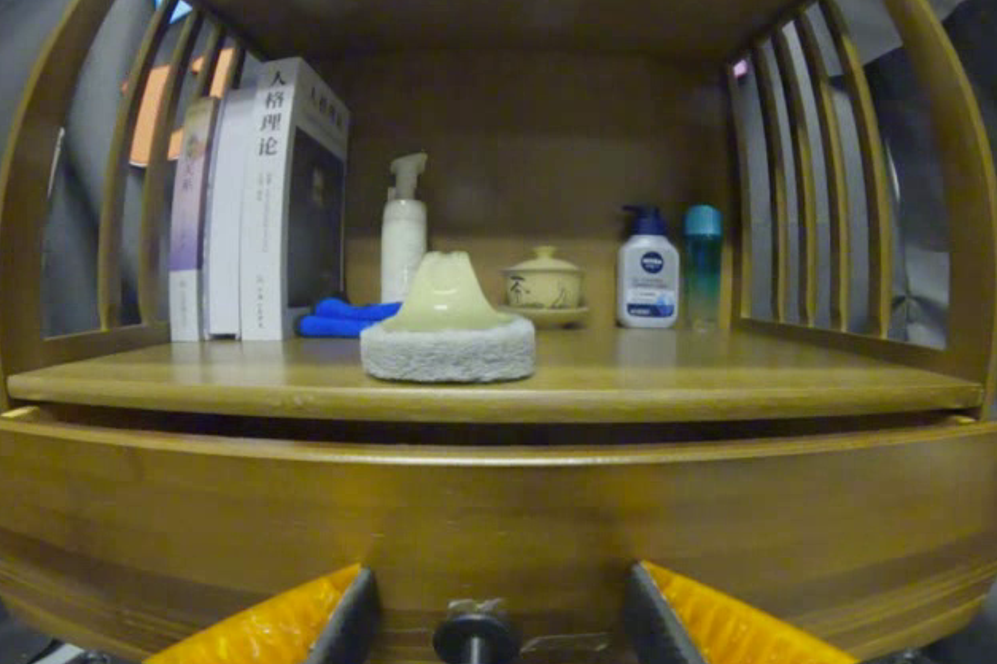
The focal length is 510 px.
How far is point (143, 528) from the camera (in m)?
0.137
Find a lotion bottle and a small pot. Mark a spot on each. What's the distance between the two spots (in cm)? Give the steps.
Lotion bottle: pixel (403, 242), depth ≈ 44.4 cm
Small pot: pixel (543, 281), depth ≈ 42.1 cm
Gap in the image plane ≈ 13.4 cm
Depth gap = 44.4 − 42.1 = 2.3 cm
Distance = √(gap in the image plane² + depth gap²) = √(13.4² + 2.3²) = 13.6 cm
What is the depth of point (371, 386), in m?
0.167
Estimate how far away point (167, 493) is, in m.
0.135
